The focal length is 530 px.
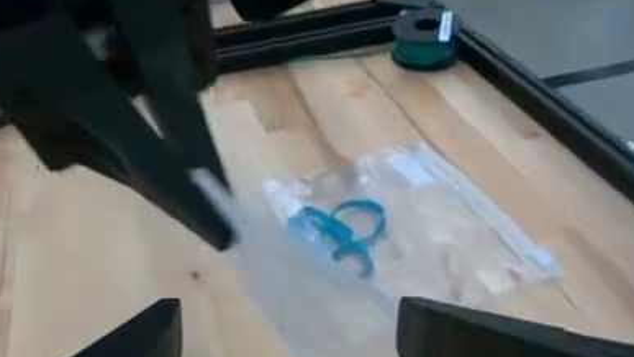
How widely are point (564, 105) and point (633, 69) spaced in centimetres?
176.5

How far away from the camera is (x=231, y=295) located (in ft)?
1.126

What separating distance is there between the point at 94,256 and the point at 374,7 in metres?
0.434

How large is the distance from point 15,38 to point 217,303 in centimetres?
23.7

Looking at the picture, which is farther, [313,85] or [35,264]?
[313,85]

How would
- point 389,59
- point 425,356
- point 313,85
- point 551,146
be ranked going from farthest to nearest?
point 389,59 > point 313,85 > point 551,146 > point 425,356

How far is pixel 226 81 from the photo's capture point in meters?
0.561

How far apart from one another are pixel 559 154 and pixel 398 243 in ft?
0.564

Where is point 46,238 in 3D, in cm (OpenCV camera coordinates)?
(-20.8, 4.5, 38.1)

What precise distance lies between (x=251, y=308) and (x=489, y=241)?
0.173 metres

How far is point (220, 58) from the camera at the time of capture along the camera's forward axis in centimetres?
56.5

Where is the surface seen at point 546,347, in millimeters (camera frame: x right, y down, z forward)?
(30, 23, 74)

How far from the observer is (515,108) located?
0.519 metres

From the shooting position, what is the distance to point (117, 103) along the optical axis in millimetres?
143

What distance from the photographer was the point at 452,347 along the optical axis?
0.087 m

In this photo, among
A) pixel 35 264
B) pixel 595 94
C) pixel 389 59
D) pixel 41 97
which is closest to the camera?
pixel 41 97

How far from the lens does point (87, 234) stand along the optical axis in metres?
0.384

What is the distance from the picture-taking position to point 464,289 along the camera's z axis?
0.353 meters

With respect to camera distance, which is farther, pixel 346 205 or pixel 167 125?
pixel 346 205

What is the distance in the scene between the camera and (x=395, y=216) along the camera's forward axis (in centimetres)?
40.5

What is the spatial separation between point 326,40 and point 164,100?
18.54 inches

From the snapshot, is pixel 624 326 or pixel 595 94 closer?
pixel 624 326

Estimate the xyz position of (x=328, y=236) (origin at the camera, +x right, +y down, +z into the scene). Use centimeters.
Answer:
(0.7, 4.2, 38.6)
